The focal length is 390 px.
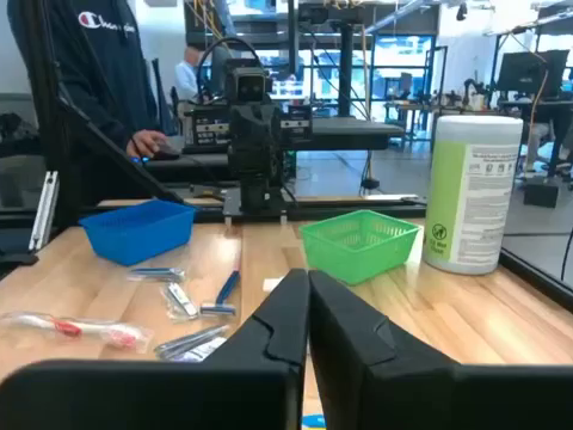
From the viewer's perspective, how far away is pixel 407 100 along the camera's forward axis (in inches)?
186.82

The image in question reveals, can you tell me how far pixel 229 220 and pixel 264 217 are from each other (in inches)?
2.66

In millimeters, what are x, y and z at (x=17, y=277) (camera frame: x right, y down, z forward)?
(-375, 87, 525)

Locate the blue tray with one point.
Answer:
(142, 227)

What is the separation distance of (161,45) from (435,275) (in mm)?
4269

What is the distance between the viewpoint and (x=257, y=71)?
601 mm

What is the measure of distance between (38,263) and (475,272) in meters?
0.640

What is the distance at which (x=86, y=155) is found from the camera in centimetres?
76.1

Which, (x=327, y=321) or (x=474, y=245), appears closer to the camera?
(x=327, y=321)

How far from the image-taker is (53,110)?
660 mm

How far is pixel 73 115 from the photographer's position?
67.6 centimetres

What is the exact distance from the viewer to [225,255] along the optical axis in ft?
1.999

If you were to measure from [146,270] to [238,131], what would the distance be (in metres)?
0.237

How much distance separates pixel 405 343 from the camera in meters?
0.065

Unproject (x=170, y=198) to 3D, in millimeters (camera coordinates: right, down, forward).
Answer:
(-224, -31, 738)

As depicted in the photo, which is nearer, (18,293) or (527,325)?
(527,325)

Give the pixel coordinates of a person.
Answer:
(94, 72)

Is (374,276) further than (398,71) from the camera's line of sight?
No

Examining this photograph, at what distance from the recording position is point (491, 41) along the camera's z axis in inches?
178.33
